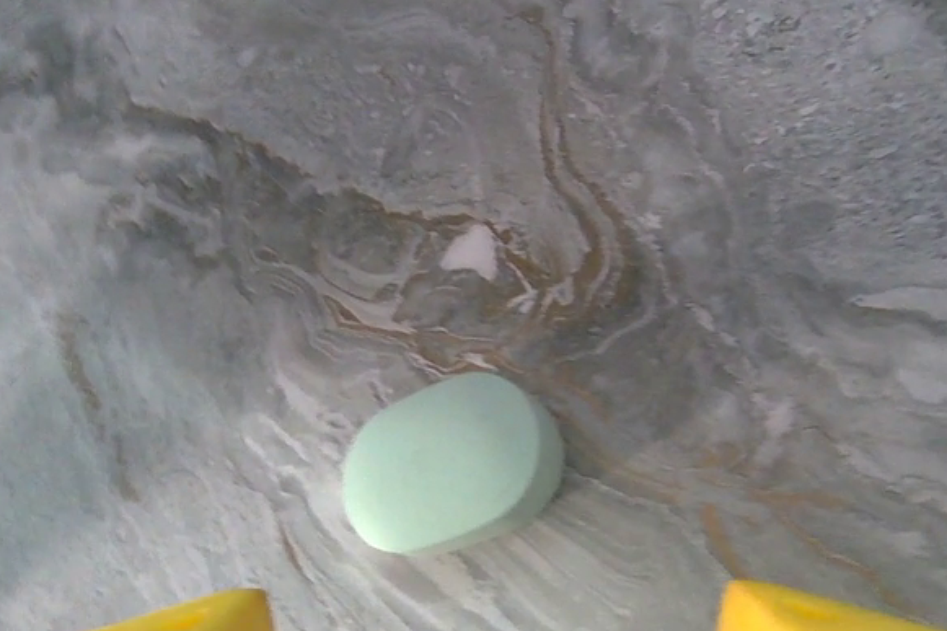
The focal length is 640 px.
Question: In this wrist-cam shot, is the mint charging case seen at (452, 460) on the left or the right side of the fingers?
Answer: left

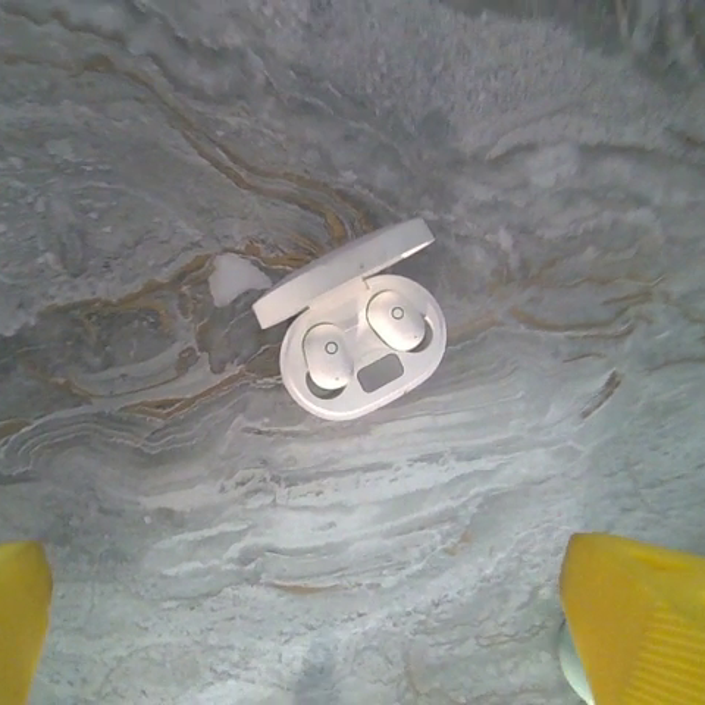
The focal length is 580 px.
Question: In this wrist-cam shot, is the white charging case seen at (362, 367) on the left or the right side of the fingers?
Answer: right

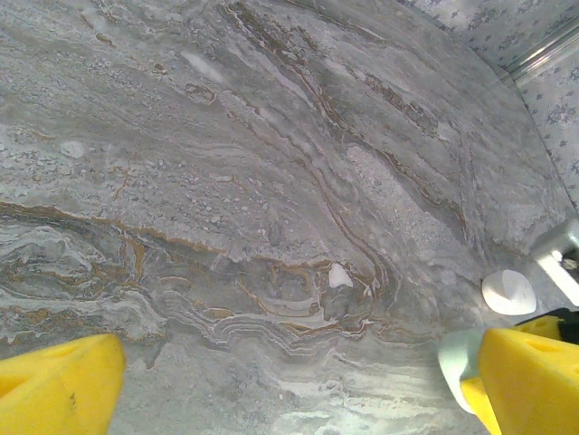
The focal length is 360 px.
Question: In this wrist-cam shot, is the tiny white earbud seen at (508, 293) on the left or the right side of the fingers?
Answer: right

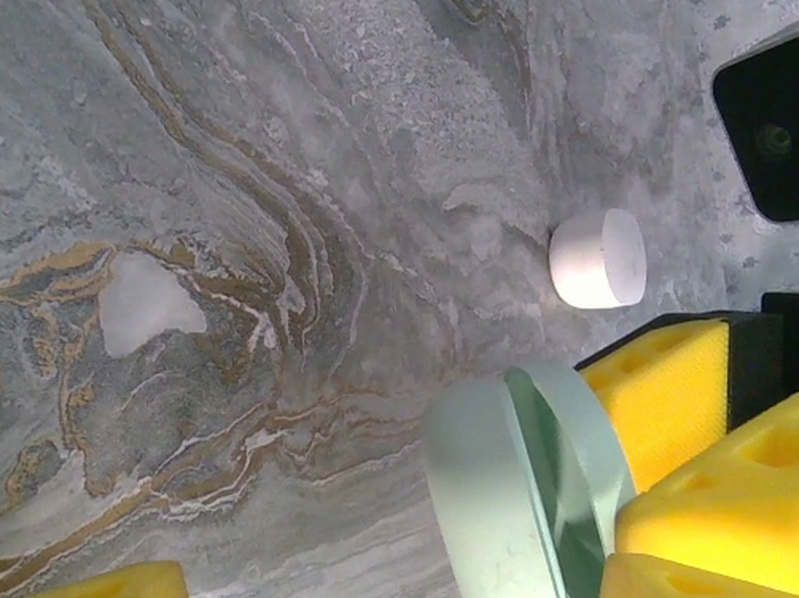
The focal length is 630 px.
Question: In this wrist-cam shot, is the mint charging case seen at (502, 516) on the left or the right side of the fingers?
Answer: right

